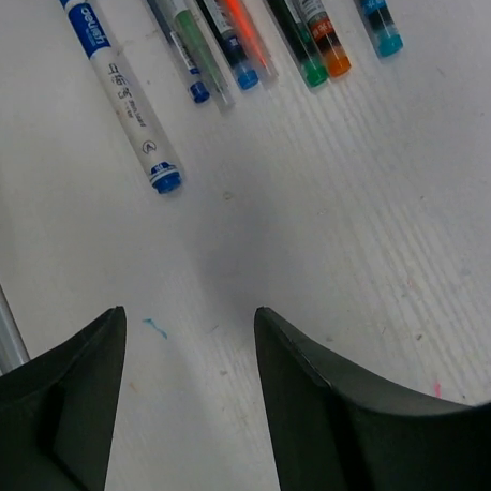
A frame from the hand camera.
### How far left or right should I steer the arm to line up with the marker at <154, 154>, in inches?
Roughly 0.7 in to the left.

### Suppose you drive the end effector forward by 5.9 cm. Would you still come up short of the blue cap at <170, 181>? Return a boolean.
true

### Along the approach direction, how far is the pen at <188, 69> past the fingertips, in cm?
Something like 12.3 cm.

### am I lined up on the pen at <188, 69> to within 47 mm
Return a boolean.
true

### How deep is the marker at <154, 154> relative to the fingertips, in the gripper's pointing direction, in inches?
Something like 3.5 in.

